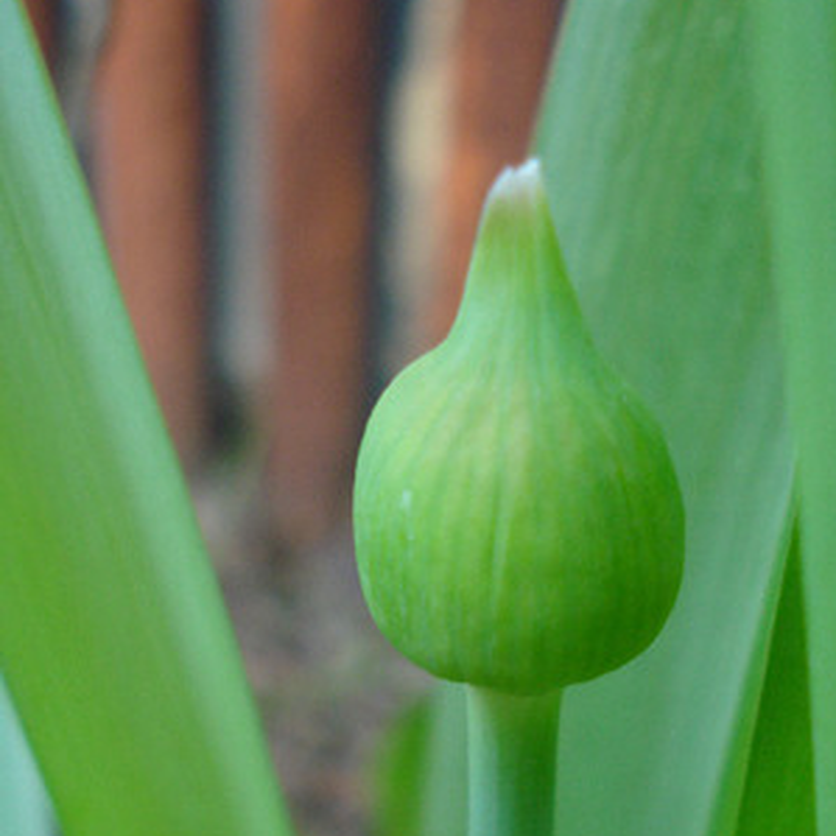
Q1. What distance is the green flower bud at (518, 482) from the camera at?
A1. 0.214 m

Q2. In this image, which is closer: point (445, 418) or point (82, 770)?
A2. point (445, 418)

Q3. Camera distance of point (666, 12)?
A3. 0.252 m

Q4. I want to know how far point (65, 619) is from the camera.
A4. 0.246 m

